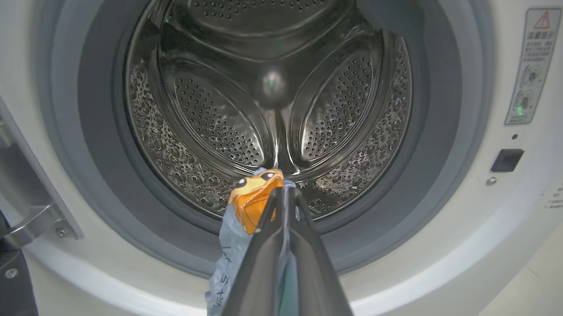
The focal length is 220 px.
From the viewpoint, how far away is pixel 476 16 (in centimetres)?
11.7

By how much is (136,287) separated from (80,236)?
8.0 centimetres

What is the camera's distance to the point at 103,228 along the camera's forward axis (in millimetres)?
179

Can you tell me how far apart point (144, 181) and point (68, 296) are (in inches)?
5.47

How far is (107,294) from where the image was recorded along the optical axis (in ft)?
0.681

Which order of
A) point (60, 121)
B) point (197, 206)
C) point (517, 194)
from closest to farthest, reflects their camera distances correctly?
point (60, 121)
point (517, 194)
point (197, 206)

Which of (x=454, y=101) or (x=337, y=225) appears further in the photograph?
(x=337, y=225)

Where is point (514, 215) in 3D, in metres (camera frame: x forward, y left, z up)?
(0.189, -0.216, -0.045)

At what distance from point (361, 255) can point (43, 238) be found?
29.1cm

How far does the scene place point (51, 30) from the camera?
10.8 centimetres

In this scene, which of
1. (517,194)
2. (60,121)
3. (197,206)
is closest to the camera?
(60,121)

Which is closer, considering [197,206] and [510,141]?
[510,141]

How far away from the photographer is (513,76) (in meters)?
0.139

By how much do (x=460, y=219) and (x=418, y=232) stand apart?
0.135ft

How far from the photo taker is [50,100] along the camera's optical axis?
12.5 centimetres

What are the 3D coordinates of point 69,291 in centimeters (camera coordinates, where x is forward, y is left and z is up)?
(19.7, 20.5, -12.0)

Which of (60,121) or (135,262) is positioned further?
(135,262)

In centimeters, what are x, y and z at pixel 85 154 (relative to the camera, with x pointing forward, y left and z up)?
(14.6, 13.6, 0.9)

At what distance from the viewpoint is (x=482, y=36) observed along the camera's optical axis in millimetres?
123

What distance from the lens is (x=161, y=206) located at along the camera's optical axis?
0.215m

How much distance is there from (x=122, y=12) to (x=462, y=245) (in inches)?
13.70

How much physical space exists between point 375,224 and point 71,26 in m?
0.276

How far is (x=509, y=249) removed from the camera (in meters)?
0.208
